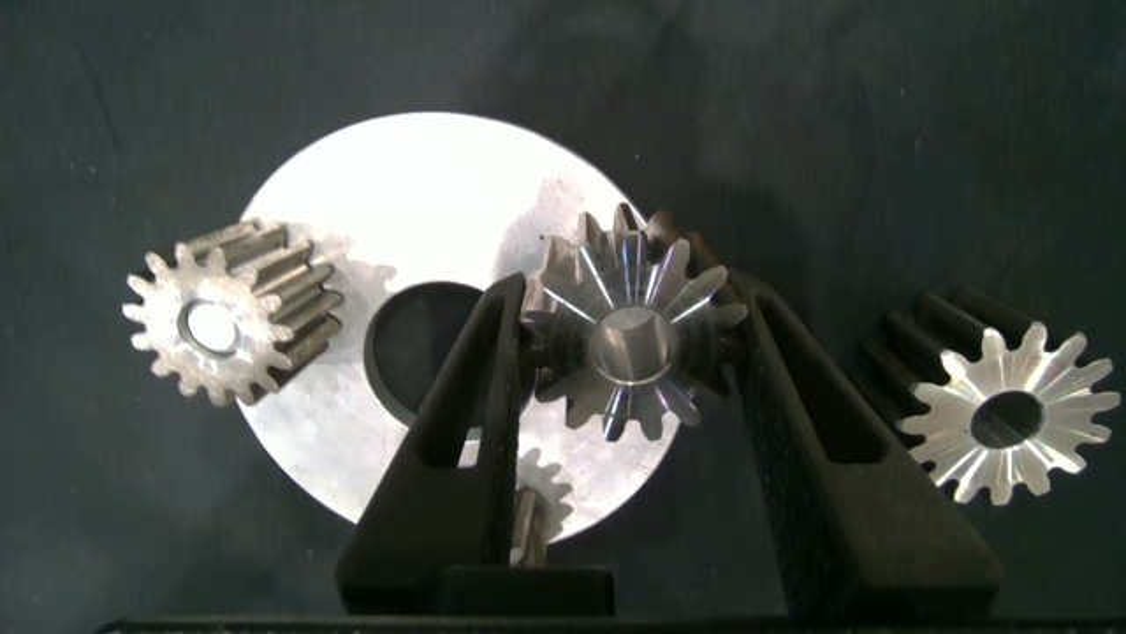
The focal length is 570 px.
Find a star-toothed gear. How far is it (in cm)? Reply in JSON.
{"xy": [236, 319], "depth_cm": 13.7}
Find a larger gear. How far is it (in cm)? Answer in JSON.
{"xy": [1026, 386], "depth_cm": 12.7}
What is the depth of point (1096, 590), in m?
0.184
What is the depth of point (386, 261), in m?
0.155
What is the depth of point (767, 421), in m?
0.093
